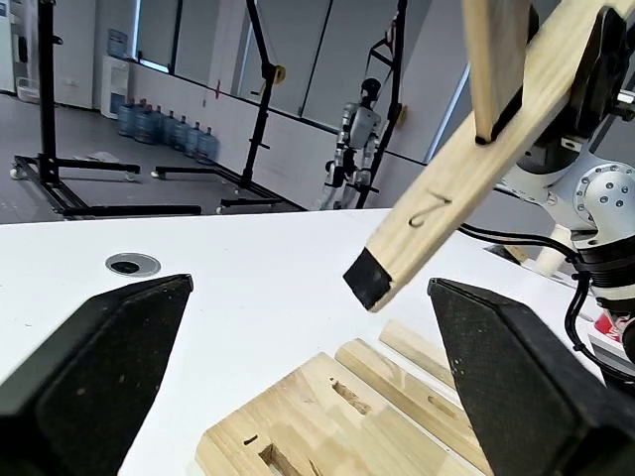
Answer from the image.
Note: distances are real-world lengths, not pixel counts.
The distance of point (289, 305) from point (229, 355) is about 12 cm.
The distance of point (292, 360) from point (358, 344) is about 8 cm.
The distance of point (221, 238) from point (147, 230) is about 11 cm.
In this photo, of point (229, 355) and point (147, 230), the one closer to the camera is point (229, 355).
In this photo, of point (221, 238) and point (292, 360), the more distant one is point (221, 238).
Between point (289, 305) and point (547, 187), the greater distance from the camera belongs to point (289, 305).
